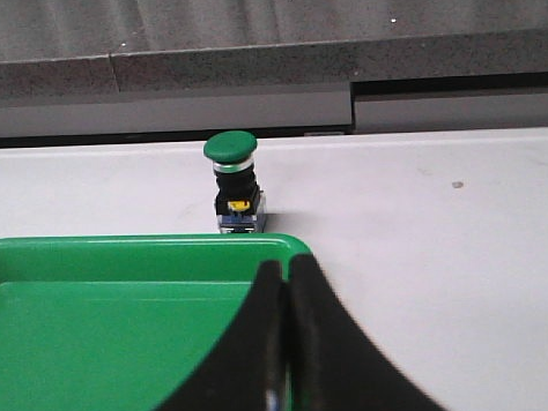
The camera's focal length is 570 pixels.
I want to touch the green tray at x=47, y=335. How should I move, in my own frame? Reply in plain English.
To get to the green tray: 0.152 m to the left, 0.168 m down and 0.198 m forward.
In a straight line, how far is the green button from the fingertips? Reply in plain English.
0.285 m.
